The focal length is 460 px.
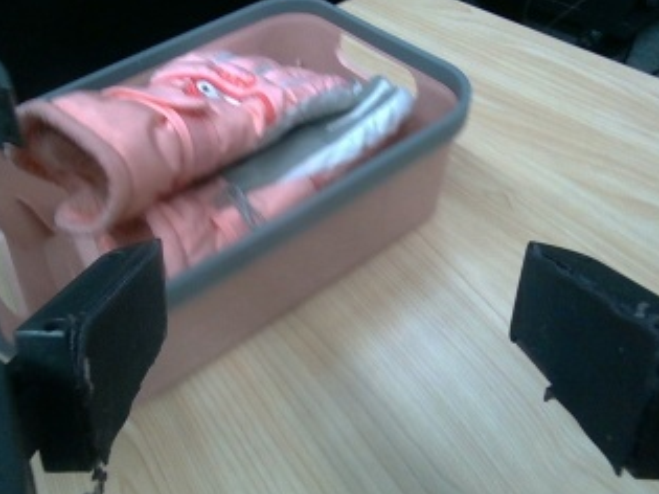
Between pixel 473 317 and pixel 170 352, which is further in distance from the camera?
pixel 473 317

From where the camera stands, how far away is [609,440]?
0.243ft

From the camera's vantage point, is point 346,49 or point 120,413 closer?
point 120,413

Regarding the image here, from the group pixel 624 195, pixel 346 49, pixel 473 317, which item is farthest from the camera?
pixel 346 49

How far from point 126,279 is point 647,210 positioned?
1.076 feet

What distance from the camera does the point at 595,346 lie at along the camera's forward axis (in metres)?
0.076

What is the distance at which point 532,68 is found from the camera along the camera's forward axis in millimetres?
405

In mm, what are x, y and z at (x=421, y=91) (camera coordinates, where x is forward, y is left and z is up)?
(282, -56, 95)

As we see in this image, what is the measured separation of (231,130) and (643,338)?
0.193m

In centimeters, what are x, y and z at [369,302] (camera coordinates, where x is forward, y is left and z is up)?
(27.3, -2.3, -3.3)

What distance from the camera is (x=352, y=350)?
0.255m

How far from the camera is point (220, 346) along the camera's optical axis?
0.809 ft

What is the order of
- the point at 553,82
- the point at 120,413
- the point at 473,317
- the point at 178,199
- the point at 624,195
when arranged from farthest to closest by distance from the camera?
the point at 553,82, the point at 624,195, the point at 473,317, the point at 178,199, the point at 120,413

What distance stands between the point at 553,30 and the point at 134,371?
1.730 metres

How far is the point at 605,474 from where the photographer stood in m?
0.212

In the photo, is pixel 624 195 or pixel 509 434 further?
pixel 624 195

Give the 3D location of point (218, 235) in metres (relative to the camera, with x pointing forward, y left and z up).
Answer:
(0.219, 0.054, 0.006)

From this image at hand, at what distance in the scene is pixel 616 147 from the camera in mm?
338

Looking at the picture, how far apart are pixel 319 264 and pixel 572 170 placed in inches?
7.82

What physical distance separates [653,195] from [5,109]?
0.354 m

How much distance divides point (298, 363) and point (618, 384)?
19.6cm

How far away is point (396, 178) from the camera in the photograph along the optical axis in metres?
0.242

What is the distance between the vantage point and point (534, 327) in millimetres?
91
